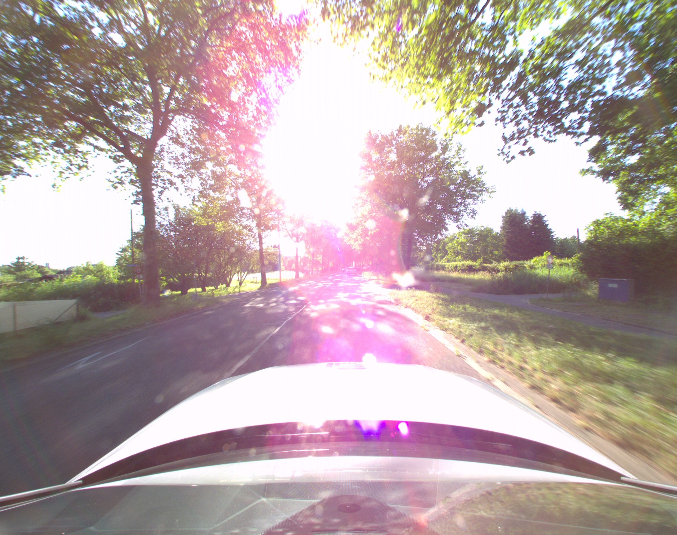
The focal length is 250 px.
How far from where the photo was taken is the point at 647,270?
1249 centimetres

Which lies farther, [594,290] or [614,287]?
[594,290]

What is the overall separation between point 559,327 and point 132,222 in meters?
31.4

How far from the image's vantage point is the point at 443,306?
7.94 metres

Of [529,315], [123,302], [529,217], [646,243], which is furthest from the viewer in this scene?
[529,217]

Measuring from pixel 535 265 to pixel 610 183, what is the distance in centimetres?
1871

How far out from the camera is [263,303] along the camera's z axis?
10948 millimetres

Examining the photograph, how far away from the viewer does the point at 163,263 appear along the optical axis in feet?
73.9

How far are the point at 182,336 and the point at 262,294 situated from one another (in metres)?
9.08

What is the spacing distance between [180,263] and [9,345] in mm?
20653

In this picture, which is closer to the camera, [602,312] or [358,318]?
[358,318]

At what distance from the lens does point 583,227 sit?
16.2 metres

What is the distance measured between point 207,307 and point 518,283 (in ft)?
78.6

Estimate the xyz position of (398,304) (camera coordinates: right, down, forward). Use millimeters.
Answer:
(2251, 1526, 10259)

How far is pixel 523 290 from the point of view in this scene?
21779mm

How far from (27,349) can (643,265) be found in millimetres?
22308

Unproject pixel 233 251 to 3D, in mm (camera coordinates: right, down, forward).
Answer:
(-12328, -1562, 28481)

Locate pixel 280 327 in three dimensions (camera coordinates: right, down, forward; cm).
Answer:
(-161, 156, 648)

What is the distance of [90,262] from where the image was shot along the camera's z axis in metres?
26.0

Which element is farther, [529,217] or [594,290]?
[529,217]

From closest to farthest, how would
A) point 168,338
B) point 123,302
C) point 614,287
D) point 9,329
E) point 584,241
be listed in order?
point 168,338, point 9,329, point 614,287, point 584,241, point 123,302

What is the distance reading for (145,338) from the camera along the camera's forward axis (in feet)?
18.7

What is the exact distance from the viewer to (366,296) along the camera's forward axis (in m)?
13.0
